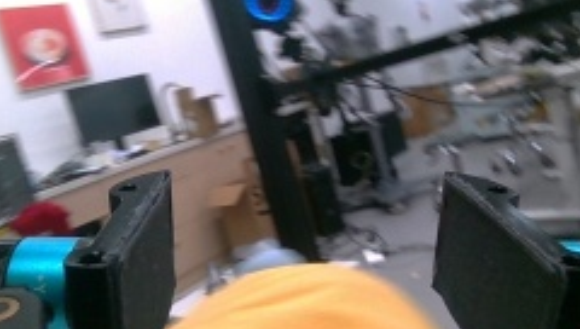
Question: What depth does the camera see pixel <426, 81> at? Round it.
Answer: about 476 centimeters

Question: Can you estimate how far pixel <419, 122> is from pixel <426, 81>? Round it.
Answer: about 37 centimeters

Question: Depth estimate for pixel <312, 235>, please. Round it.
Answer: about 150 centimeters

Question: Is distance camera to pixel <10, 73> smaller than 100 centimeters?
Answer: no

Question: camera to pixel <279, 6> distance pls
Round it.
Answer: about 122 centimeters

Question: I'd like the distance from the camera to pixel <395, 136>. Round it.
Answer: about 435 centimeters

